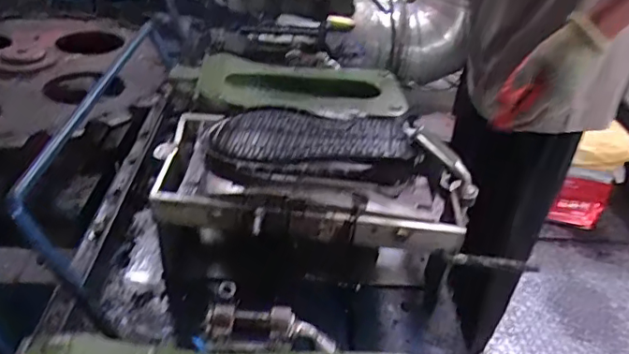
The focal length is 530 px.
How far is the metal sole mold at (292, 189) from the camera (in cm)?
67.1
